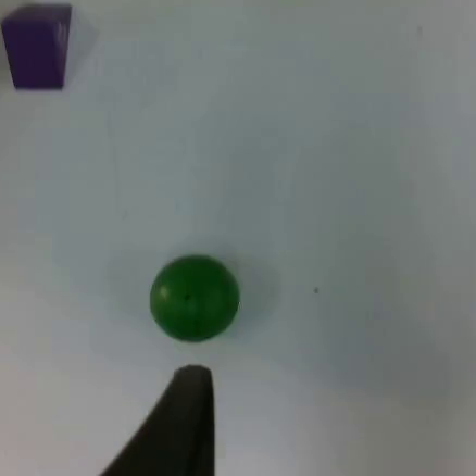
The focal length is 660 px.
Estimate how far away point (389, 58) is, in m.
0.39
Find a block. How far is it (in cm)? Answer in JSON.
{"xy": [37, 29], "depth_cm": 37.3}
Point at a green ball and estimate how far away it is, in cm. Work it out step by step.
Pixel: (193, 296)
Edge pixels: (150, 298), (238, 298)
Span in pixels = 238 - 150 = 88 px
Physical span ≈ 4.4 cm
Depth = focal length × physical span / span in pixels = 660 × 4.4 / 88 = 33.0 cm
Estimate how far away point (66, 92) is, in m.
0.39
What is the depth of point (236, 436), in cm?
33.6
